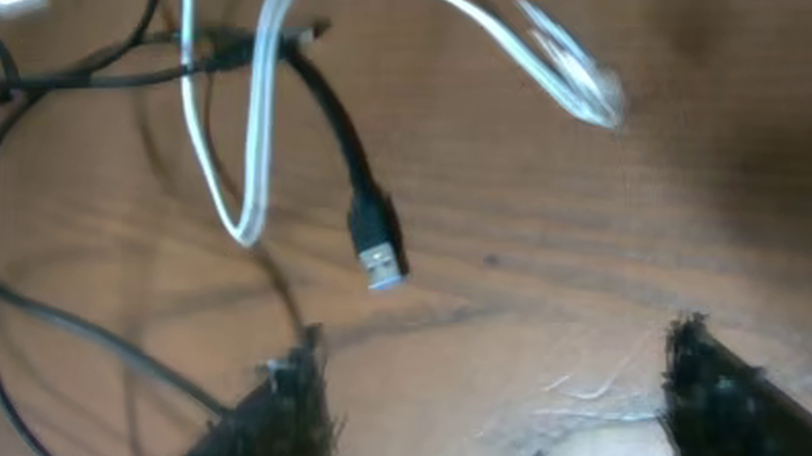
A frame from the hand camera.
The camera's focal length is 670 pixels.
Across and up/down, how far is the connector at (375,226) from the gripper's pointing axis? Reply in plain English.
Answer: You'd move 1.5 in left and 1.9 in down.
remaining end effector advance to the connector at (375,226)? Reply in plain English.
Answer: 5.4 in.
